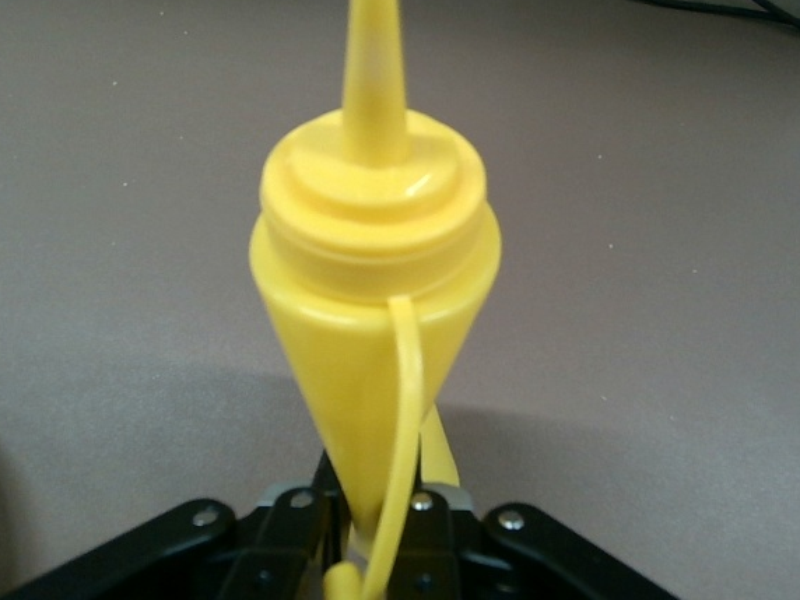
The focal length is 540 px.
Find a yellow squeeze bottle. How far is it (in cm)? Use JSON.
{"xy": [374, 253], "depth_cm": 9.1}
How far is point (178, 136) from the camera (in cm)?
27.8
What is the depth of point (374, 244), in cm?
9.1
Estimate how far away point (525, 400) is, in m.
0.220
